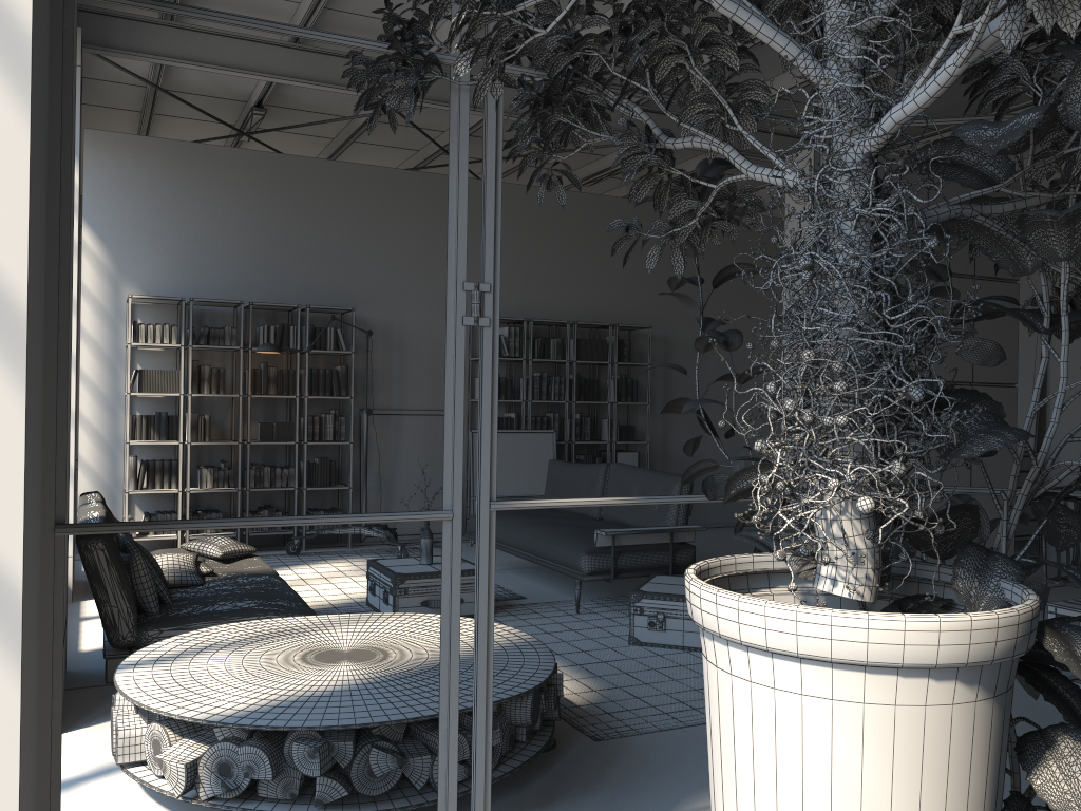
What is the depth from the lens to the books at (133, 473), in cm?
818.4
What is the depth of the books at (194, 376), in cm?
830.2
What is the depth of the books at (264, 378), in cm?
864.1
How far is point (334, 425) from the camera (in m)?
8.93
